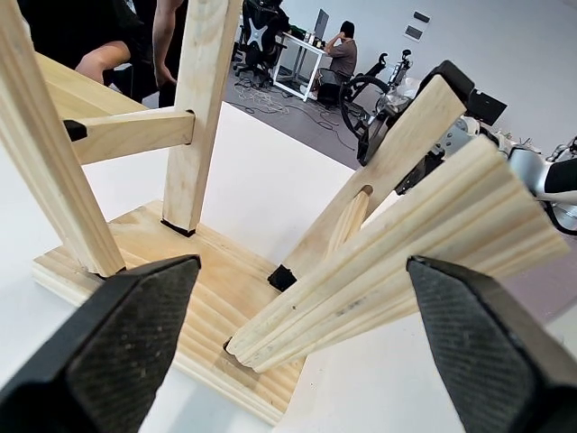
**Question:** i need the depth for the spot at pixel (268, 295)
(in centimetres)
**Answer:** 29.2cm.

**Question:** Compute the depth of the spot at pixel (192, 333) in camera coordinates. (in centimetres)
**Answer:** 23.0cm.

**Question:** Of the spot at pixel (493, 183) and the spot at pixel (187, 408), which is a longer way from the camera?
**Answer:** The spot at pixel (187, 408).

**Question:** Which is closer to where the photo was taken from, the spot at pixel (165, 409) or the spot at pixel (432, 180)?
**Answer:** The spot at pixel (432, 180).

**Question:** Range to the spot at pixel (526, 249)? (in centimetres)
**Answer:** 8.9cm.

